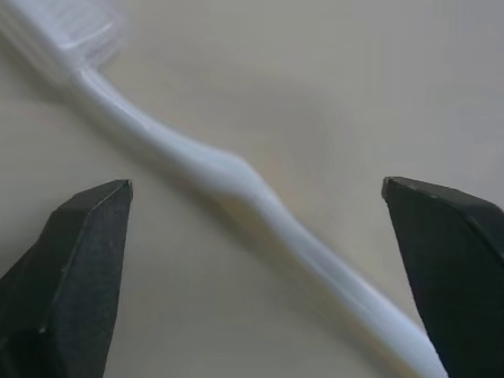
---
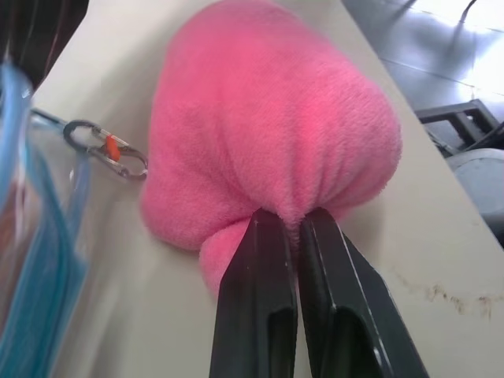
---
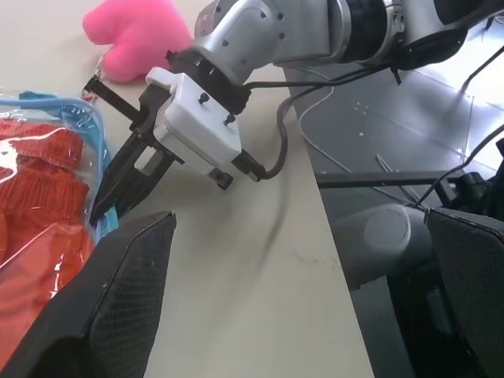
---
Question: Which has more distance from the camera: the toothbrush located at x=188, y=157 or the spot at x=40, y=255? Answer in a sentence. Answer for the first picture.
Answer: Of the spot at x=40, y=255 and the toothbrush located at x=188, y=157, the camera is farther from the toothbrush located at x=188, y=157.

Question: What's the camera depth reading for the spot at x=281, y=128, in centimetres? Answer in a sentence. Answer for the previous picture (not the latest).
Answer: The camera sees the spot at x=281, y=128 at a depth of 8.1 cm.

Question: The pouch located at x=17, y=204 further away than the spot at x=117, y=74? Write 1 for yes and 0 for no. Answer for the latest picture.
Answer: 0

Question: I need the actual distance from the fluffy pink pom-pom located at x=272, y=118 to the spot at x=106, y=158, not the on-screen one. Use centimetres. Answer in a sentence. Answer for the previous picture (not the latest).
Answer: The distance of the fluffy pink pom-pom located at x=272, y=118 from the spot at x=106, y=158 is about 10.2 cm.

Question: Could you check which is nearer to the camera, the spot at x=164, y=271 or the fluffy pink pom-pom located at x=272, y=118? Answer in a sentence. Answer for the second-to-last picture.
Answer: Of the spot at x=164, y=271 and the fluffy pink pom-pom located at x=272, y=118, the shallower in depth is the fluffy pink pom-pom located at x=272, y=118.

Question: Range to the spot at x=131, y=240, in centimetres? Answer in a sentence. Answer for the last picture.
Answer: Measured from the camera, the spot at x=131, y=240 is 7.4 cm away.

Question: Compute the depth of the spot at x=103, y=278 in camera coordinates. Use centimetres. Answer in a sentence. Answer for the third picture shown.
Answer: The camera is separated from the spot at x=103, y=278 by 6.3 cm.

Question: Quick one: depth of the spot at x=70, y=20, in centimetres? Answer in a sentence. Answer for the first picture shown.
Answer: The camera sees the spot at x=70, y=20 at a depth of 10.4 cm.

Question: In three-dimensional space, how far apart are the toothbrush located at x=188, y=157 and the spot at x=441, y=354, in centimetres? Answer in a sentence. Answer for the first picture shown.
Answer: The 3D distance between the toothbrush located at x=188, y=157 and the spot at x=441, y=354 comes to 6.8 cm.

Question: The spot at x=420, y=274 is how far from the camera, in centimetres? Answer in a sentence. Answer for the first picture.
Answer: From where the picture was taken, the spot at x=420, y=274 is about 8.8 cm away.

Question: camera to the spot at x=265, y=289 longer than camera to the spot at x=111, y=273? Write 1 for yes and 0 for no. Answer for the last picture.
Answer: 1

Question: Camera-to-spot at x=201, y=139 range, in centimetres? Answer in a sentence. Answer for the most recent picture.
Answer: The image puts the spot at x=201, y=139 at a depth of 22.1 cm.

